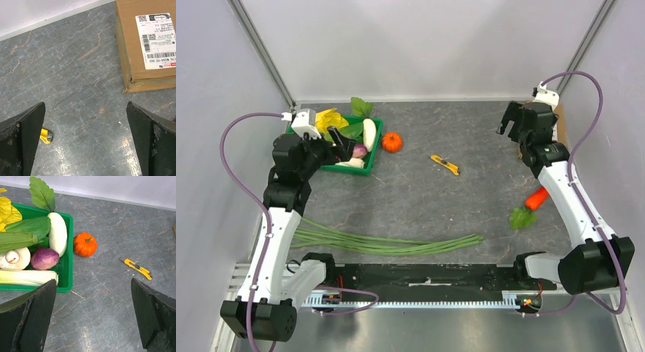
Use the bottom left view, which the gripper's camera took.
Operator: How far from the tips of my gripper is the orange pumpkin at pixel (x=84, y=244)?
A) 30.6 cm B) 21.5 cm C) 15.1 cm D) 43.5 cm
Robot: A
